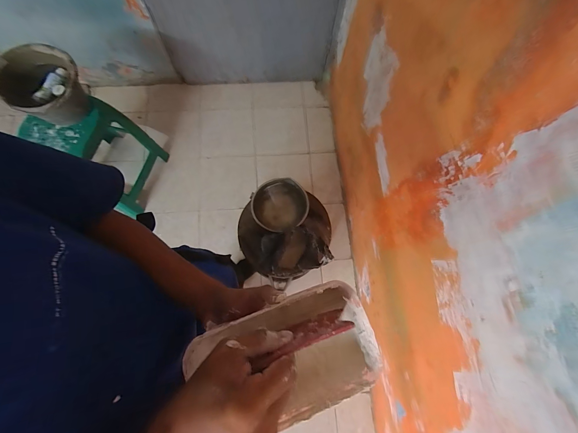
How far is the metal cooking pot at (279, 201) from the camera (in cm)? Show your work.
Endpoints: (250, 204), (309, 204)
Actual size ~ 19.8 cm
Size in the image = 309 - 250 = 59 px
Focal length ~ 270 px
Depth = focal length * actual size / size in the image = 270 * 19.8 / 59 = 90.6 cm
